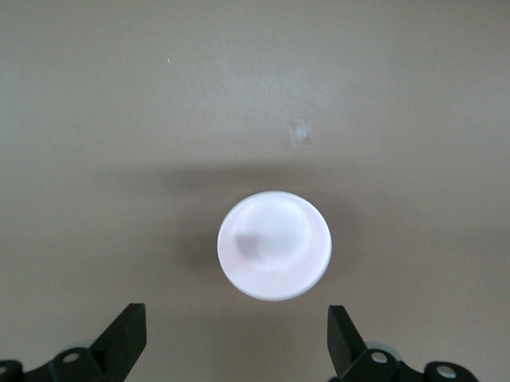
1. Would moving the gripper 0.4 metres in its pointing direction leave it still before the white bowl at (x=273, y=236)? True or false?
false
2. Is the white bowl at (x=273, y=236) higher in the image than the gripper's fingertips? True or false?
True.
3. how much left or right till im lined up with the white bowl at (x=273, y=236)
Close to 29 millimetres right.
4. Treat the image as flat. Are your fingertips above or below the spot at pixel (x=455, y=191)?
In the image, the fingertips are below the spot at pixel (x=455, y=191).
